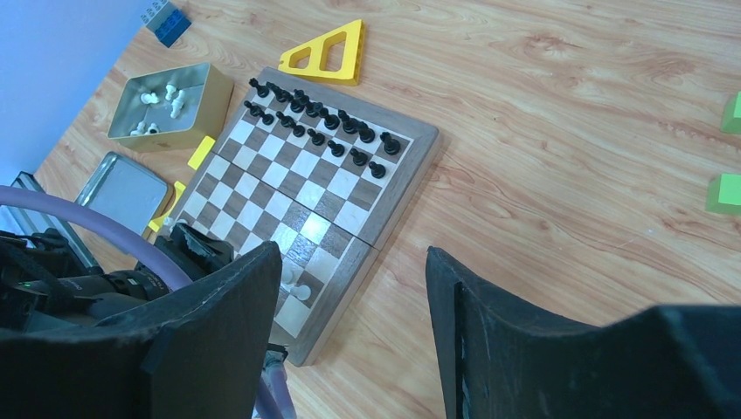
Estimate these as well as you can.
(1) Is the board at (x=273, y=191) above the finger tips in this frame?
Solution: Yes.
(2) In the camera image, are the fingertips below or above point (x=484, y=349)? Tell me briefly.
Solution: The fingertips appear above point (x=484, y=349) in the camera image.
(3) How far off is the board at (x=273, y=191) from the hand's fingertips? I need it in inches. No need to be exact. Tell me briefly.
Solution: The gap from the gripper tips to the board at (x=273, y=191) is around 13 in.
